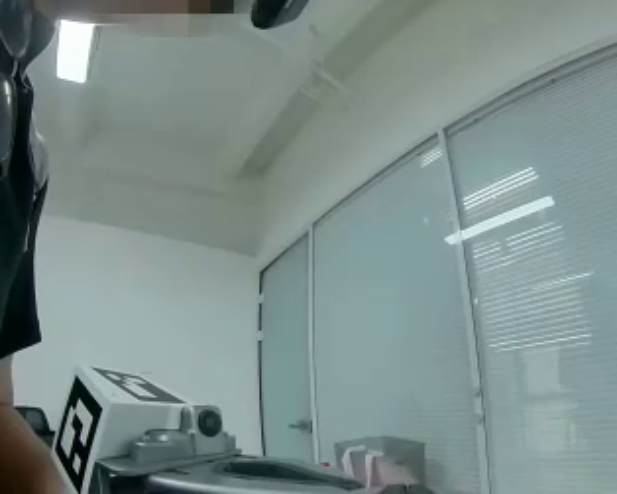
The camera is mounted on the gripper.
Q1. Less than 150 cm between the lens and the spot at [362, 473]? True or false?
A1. True

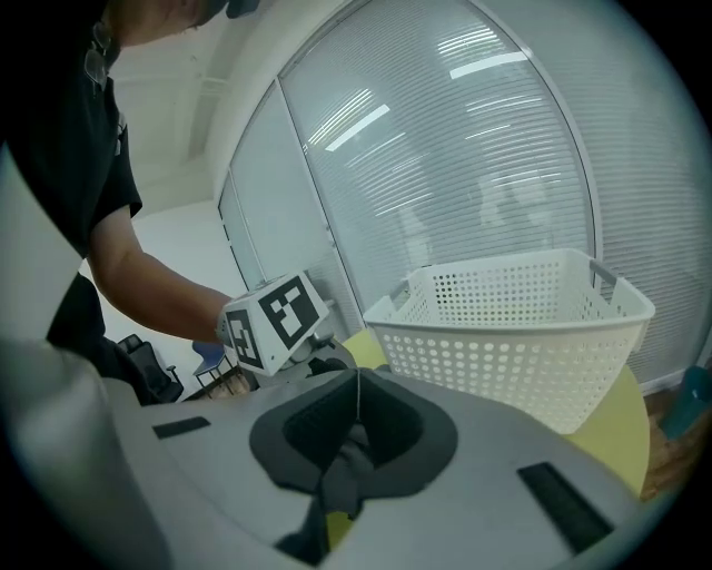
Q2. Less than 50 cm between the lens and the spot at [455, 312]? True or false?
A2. True

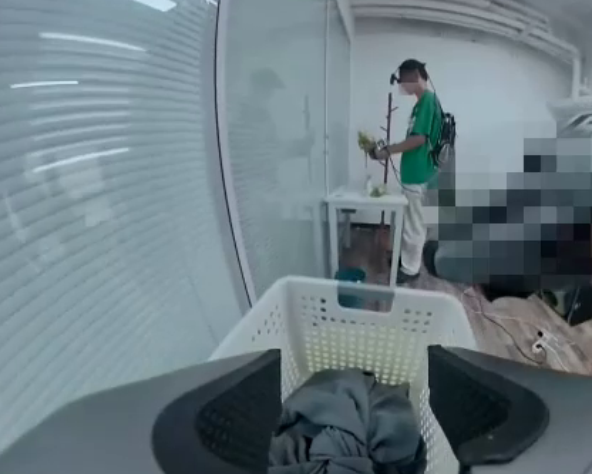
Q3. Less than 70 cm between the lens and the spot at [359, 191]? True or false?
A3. False

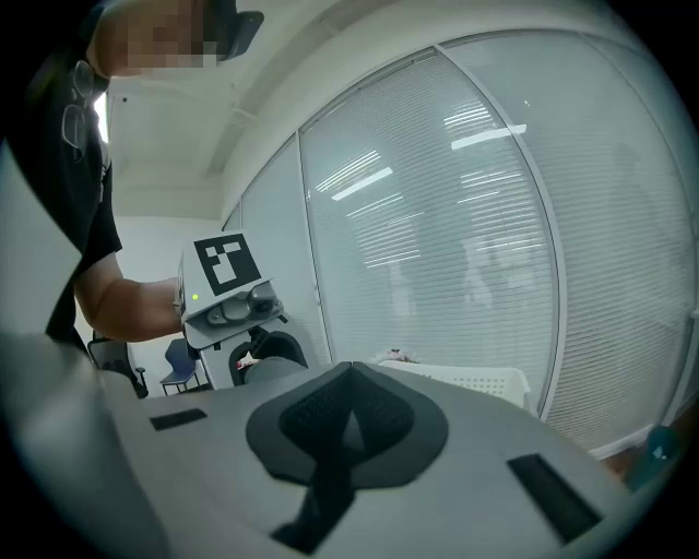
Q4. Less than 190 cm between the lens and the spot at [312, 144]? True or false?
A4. True

